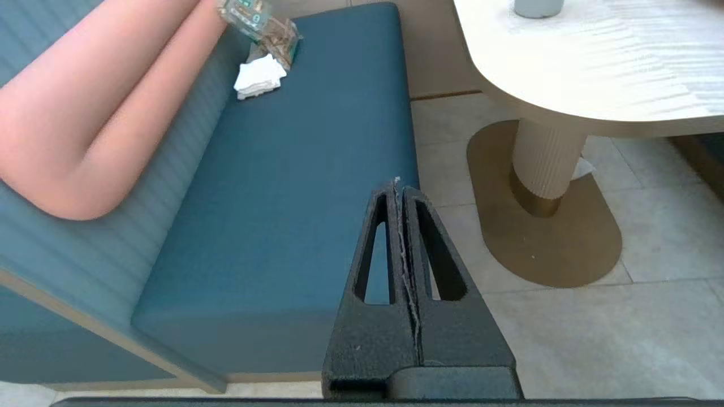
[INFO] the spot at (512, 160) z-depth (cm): 135.1
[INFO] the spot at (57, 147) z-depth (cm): 48.8
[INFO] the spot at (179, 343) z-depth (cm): 67.1
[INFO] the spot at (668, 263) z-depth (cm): 102.9
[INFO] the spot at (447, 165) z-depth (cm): 139.0
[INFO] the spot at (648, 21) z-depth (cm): 43.7
